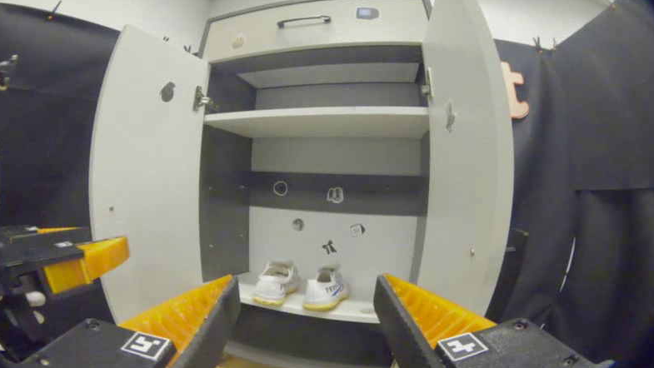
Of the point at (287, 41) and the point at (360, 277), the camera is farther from the point at (360, 277).
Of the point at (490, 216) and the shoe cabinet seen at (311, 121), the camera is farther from the shoe cabinet seen at (311, 121).
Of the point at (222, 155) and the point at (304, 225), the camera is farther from the point at (304, 225).
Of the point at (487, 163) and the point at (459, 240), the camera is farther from the point at (459, 240).
